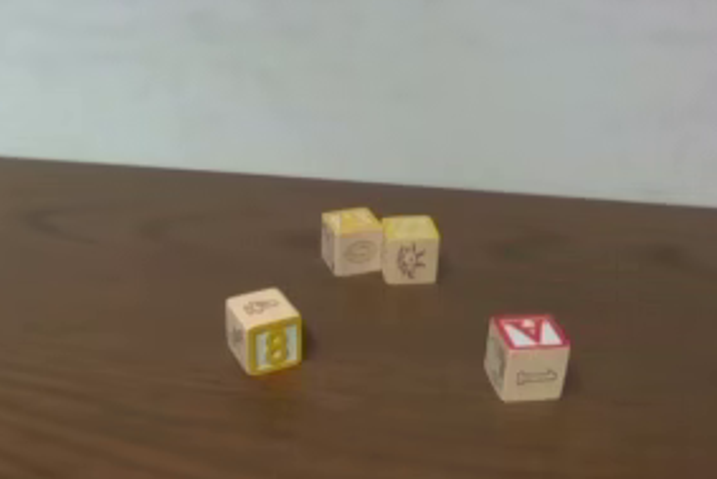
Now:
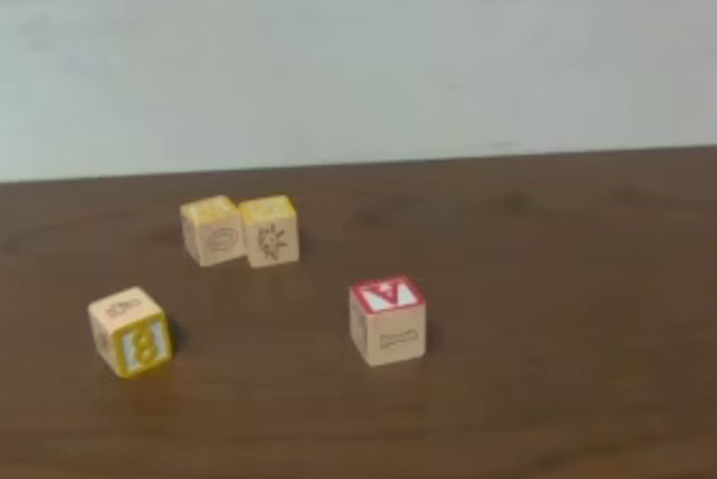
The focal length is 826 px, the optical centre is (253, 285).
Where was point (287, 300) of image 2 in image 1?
[421, 321]
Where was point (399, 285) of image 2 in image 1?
[542, 323]
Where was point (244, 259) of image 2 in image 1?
[379, 274]
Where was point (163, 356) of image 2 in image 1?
[293, 359]
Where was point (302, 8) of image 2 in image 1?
[469, 30]
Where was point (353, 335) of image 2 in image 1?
[487, 367]
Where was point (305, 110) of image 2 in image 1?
[456, 131]
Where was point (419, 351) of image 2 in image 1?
[555, 393]
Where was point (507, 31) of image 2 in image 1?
[682, 75]
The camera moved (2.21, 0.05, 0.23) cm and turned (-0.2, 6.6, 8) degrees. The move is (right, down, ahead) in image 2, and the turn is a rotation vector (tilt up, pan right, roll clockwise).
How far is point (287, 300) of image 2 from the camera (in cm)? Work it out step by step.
Match in image 1: (421, 321)
Lens distortion: small
With the camera's turn undone = (421, 321) rotated by (0.2, -6.6, -8) degrees = (327, 301)
Shift in x = 327 − 287 = 40 px
Pixels from centre = 327 − 253 = 74 px
Depth = (focal length × move right − pixels from centre × move ahead) ÷ shift = (826 × 2.21 − 74 × 0.23) ÷ 40 = (1825.46 − 17.02) ÷ 40 = 1808.44 ÷ 40 = 45.2 cm
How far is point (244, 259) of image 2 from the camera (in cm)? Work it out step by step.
Match in image 1: (379, 274)
Lens distortion: small
With the camera's turn undone = (379, 274) rotated by (0.2, -6.6, -8) degrees = (280, 261)
Shift in x = 280 − 244 = 36 px
Pixels from centre = 280 − 253 = 27 px
Depth = (focal length × move right − pixels from centre × move ahead) ÷ shift = (826 × 2.21 − 27 × 0.23) ÷ 36 = (1825.46 − 6.21) ÷ 36 = 1819.25 ÷ 36 = 50.5 cm
